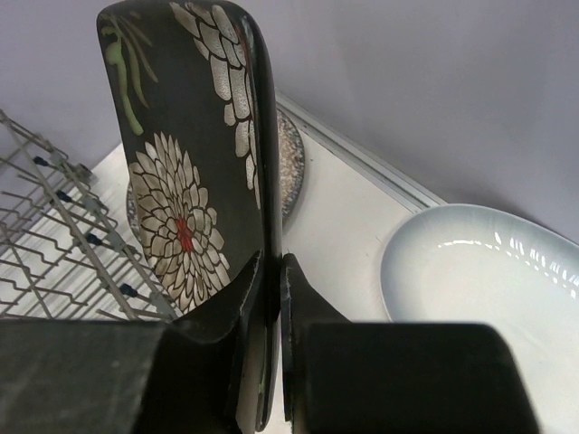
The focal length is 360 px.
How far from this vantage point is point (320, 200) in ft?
1.546

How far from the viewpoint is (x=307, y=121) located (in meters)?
0.547

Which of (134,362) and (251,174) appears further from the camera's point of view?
(251,174)

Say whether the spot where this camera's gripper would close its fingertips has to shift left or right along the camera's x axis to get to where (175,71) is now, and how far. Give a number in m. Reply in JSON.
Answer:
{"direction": "left", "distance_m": 0.048}

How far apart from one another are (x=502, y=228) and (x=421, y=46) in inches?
8.31

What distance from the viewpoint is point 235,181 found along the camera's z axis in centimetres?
16.3

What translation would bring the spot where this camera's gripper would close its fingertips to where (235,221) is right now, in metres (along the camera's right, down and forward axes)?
(-0.020, -0.017, 0.024)

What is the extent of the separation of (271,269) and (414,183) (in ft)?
1.312

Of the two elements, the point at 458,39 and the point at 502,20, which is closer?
the point at 502,20

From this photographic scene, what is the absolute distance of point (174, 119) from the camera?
0.611 ft

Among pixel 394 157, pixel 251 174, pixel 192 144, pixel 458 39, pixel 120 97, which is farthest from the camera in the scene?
pixel 394 157

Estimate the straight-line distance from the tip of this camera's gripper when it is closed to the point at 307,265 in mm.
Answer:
297

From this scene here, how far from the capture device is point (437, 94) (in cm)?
32.5

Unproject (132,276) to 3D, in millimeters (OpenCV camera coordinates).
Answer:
(-221, 76, 496)

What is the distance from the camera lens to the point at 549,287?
36.2 centimetres

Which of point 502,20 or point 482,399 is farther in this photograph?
point 502,20

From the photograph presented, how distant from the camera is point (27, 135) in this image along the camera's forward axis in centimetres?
50.5

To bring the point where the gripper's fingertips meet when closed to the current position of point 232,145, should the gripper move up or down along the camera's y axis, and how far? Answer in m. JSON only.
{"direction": "up", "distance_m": 0.051}

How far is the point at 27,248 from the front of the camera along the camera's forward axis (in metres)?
0.544

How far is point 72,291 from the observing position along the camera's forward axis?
0.506m

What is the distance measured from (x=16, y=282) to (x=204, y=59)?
0.567 meters

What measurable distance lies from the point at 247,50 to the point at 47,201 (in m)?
0.600

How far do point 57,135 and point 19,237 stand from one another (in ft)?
0.595

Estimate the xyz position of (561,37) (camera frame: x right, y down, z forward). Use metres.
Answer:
(0.164, -0.112, 0.212)

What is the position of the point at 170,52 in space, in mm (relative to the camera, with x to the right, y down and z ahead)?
(-56, -79, 164)

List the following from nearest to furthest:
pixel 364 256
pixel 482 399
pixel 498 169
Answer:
1. pixel 482 399
2. pixel 498 169
3. pixel 364 256

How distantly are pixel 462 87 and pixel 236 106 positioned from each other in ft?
0.780
